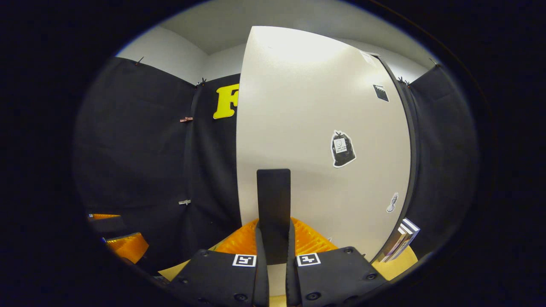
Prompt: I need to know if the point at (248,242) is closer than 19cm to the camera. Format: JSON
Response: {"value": true}

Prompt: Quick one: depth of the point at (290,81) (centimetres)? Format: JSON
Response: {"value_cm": 15.2}

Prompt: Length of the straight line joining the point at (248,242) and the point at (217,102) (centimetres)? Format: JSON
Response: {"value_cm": 90.6}

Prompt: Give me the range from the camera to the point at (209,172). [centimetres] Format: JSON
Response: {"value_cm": 74.4}

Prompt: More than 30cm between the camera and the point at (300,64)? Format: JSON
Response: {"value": false}

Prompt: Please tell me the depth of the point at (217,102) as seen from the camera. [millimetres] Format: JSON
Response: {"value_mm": 775}

